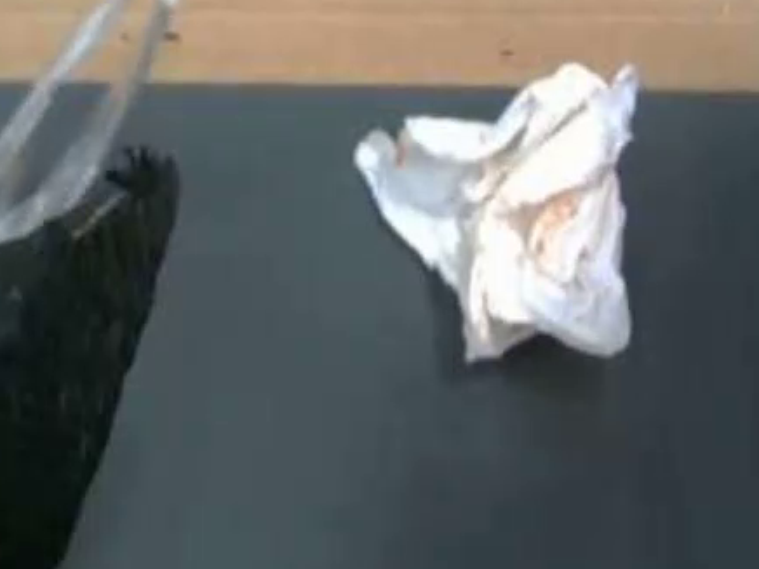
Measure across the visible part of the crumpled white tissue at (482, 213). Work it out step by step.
Real span ≈ 6.1 cm
Endpoints: (383, 216), (623, 209)
Span in the image = √((623 - 383)² + (216 - 209)²) = 240 px
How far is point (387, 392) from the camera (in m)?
0.190
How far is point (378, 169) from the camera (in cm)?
22.4
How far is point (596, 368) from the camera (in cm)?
19.7
